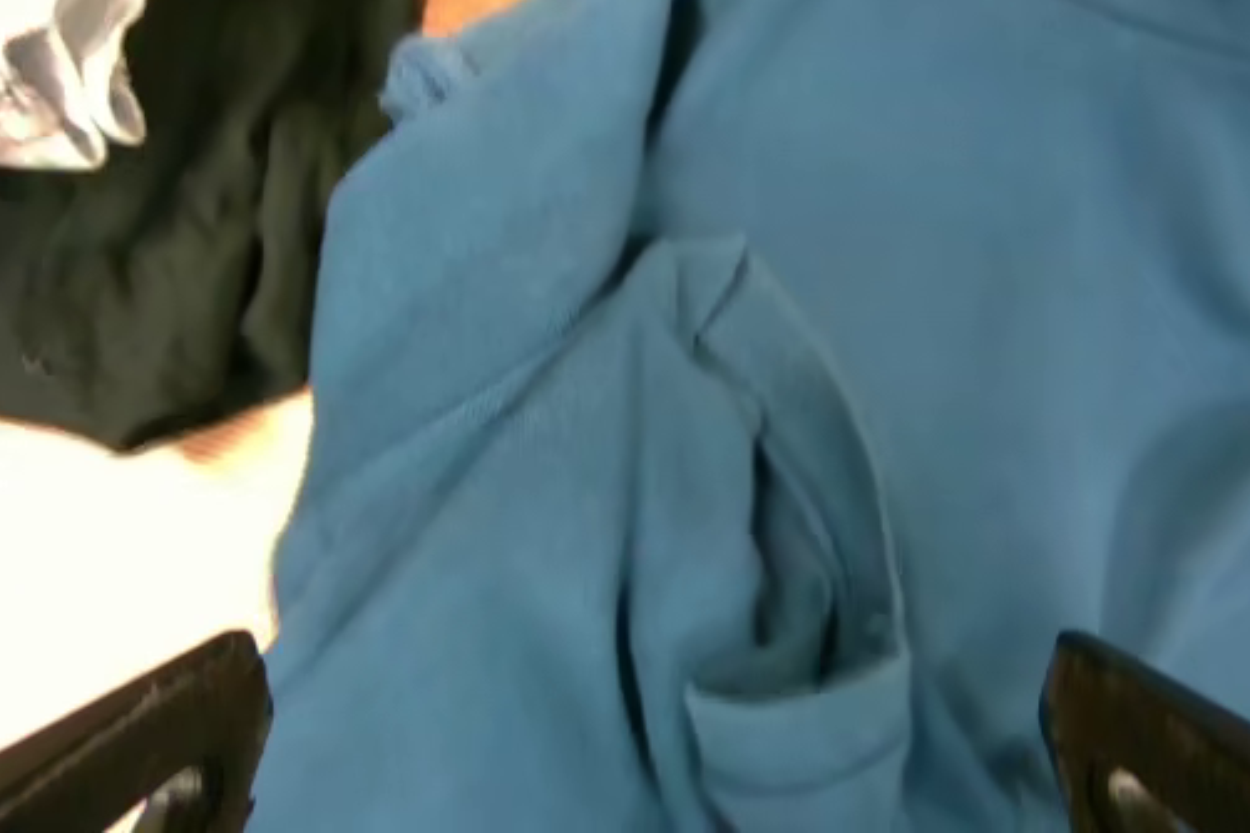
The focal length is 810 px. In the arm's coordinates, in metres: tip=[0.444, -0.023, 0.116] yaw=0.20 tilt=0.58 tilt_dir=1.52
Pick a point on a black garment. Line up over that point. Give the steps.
Black garment: at (90, 299)
Where the gripper would land: (587, 565)
Error right in the image ~ -0.109 m
Error up in the image ~ 0.059 m
Image right, in the arm's axes = (cos(yaw), sin(yaw)) = (cos(0.20), sin(0.20)) = (0.980, 0.199)
Image up, in the arm's axes = (-sin(yaw), cos(yaw)) = (-0.199, 0.980)
Move = error right * image right + error up * image up = -0.109 * (0.980, 0.199) + 0.059 * (-0.199, 0.980) = (-0.119, 0.036) m
New position = tip + move = (0.444, -0.023) + (-0.119, 0.036) = (0.325, 0.013) m
Distance to move = sqrt((-0.119)**2 + 0.036**2) = 0.124 m
Lined up to begin with (within 0.02 m)? 0.124 >= 0.02, so no
